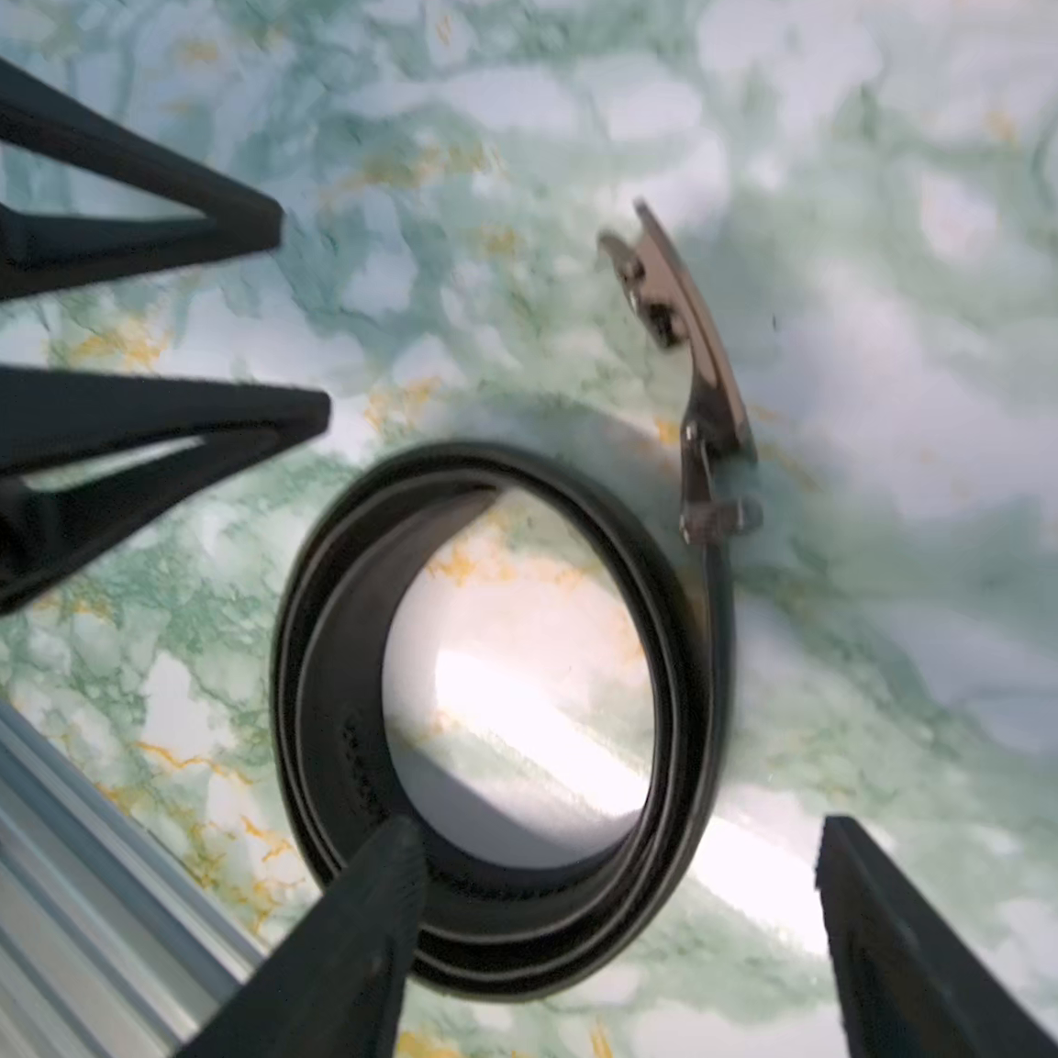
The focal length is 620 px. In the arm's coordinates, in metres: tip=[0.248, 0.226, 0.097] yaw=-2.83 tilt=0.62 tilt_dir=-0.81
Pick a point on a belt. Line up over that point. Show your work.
Belt: pixel (523, 929)
Spot straight below the gripper: (678, 742)
Offset right in the picture ~ -0.044 m
Offset up in the picture ~ -0.052 m
Picture right, in the arm's axes = (cos(yaw), sin(yaw)) = (cos(-2.83), sin(-2.83)) = (-0.952, -0.307)
Picture up, in the arm's axes = (-sin(yaw), cos(yaw)) = (0.307, -0.952)
Move = offset right * picture right + offset up * picture up = -0.044 * (-0.952, -0.307) + (-0.052) * (0.307, -0.952) = (0.026, 0.063) m
Goal = tip + move = (0.248, 0.226) + (0.026, 0.063) = (0.274, 0.289) m
Length of the move = sqrt(0.026**2 + 0.063**2) = 0.068 m
Lined up before the move (within 0.02 m)? 0.068 >= 0.02, so no
